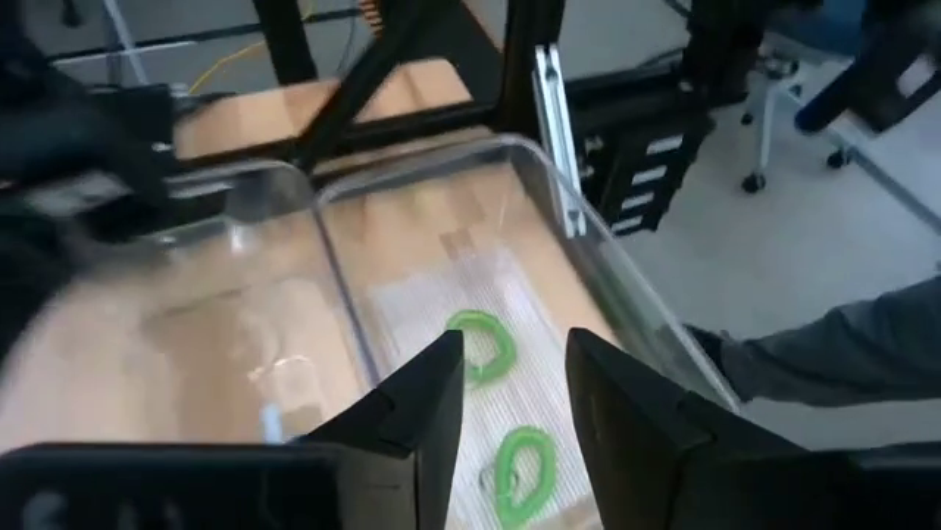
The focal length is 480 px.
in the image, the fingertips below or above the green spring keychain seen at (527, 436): Above.
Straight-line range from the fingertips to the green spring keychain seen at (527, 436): 224mm.
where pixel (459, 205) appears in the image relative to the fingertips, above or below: Above.
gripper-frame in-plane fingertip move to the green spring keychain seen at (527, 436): Right by 24mm, then down by 154mm.
